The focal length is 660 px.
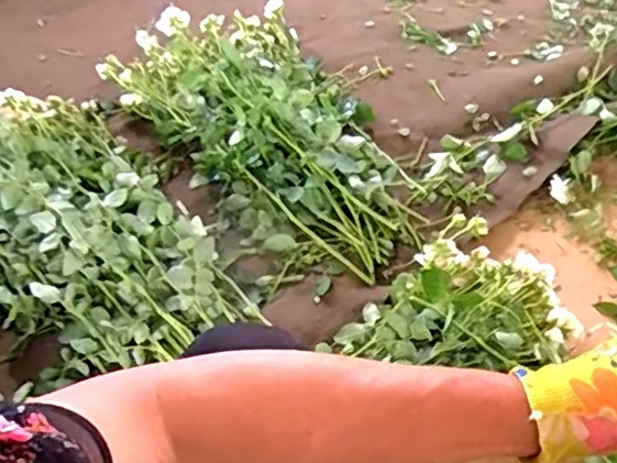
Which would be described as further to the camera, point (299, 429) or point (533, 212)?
point (533, 212)

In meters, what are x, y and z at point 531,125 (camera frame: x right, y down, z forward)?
(0.362, -0.169, 1.041)

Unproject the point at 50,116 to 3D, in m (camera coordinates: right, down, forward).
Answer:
(-0.403, -0.179, 1.094)

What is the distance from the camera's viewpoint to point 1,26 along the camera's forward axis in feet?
4.526

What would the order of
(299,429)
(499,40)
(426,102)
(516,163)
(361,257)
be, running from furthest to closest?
(499,40)
(426,102)
(516,163)
(361,257)
(299,429)

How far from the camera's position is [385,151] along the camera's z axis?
3.428ft

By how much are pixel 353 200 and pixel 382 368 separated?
1.943ft

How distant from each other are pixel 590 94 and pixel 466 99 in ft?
0.673

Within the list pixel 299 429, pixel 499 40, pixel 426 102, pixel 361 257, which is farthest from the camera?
pixel 499 40

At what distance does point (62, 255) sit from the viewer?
0.886 meters

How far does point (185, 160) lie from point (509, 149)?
0.512 m

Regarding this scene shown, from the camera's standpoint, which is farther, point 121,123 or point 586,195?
point 121,123

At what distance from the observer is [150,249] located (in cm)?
89.8

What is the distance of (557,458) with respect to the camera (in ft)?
1.148

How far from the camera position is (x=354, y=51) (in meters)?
1.249

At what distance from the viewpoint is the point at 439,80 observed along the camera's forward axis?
3.855ft

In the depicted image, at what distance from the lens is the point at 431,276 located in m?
0.688

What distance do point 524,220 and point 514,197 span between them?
41 mm

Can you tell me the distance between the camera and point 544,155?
1.011m

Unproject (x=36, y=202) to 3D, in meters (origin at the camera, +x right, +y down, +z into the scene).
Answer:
(-0.353, -0.035, 0.907)

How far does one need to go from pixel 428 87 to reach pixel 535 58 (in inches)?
8.81

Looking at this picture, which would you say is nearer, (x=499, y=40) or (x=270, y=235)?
(x=270, y=235)

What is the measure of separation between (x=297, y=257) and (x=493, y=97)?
1.532ft
